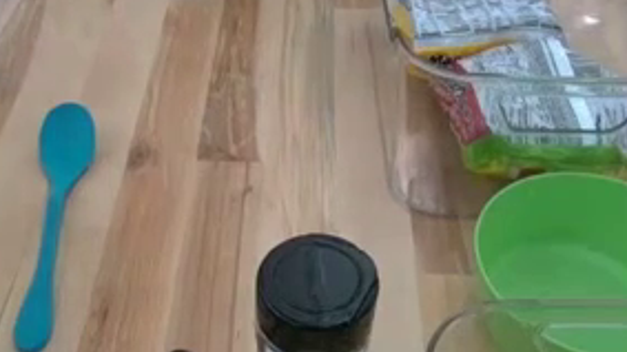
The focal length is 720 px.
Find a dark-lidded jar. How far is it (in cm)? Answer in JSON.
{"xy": [320, 284], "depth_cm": 25.6}
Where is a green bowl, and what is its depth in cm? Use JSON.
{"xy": [581, 237], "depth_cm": 39.6}
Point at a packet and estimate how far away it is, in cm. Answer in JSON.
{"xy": [550, 127], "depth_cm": 39.4}
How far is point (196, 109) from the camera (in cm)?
48.9
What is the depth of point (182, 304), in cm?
38.2
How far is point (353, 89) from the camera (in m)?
0.505
